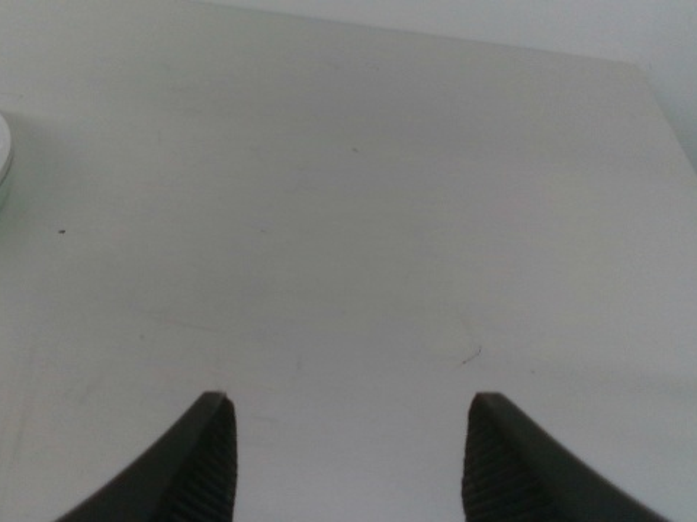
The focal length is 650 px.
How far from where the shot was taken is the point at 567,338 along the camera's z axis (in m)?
0.31

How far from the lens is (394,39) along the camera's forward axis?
586 millimetres

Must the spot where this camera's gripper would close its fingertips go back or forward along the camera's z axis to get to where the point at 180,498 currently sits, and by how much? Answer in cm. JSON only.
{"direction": "back", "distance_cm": 3.9}

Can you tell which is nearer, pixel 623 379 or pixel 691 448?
pixel 691 448

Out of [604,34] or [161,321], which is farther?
[604,34]

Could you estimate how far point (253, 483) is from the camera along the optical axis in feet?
0.77

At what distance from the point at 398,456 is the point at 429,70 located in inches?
14.67

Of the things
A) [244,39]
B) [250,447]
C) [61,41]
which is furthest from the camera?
[244,39]

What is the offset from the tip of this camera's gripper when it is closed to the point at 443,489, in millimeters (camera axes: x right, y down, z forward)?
(34, 51, 124)

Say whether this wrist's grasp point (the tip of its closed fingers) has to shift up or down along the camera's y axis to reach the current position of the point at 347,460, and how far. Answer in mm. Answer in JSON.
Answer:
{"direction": "down", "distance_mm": 42}

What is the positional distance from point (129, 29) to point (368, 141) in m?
0.24

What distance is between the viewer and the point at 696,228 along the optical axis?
400mm

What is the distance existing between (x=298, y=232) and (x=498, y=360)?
0.12 meters

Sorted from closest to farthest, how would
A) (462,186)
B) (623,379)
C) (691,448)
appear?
(691,448)
(623,379)
(462,186)

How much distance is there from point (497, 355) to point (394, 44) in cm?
36.5

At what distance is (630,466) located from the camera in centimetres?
26.2

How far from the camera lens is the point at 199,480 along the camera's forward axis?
0.09 meters

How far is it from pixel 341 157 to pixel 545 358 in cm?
18.5

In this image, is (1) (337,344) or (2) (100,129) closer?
(1) (337,344)

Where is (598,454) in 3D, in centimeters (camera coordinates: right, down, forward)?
(9.8, 7.6, 26.4)

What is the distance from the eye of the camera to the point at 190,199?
364 millimetres

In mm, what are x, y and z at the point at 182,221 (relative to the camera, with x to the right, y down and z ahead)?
(-89, -21, 348)

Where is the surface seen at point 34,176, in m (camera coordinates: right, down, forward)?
(-0.178, -0.048, 0.364)

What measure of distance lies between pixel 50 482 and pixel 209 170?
0.695 feet

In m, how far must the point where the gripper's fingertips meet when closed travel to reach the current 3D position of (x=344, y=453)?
0.14

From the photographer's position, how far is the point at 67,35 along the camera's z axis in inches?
20.15

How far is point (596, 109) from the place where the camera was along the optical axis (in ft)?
1.70
